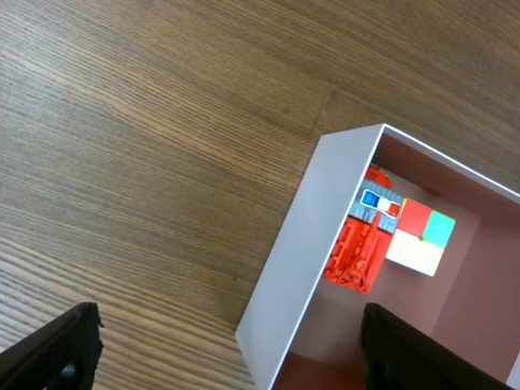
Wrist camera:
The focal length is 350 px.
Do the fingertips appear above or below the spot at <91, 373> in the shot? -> above
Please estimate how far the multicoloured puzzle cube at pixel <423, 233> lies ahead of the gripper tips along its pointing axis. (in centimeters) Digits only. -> 16.0
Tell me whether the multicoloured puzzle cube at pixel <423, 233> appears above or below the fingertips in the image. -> above
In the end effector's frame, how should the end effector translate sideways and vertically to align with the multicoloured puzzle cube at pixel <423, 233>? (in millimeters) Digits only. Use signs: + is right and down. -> [+148, +73]
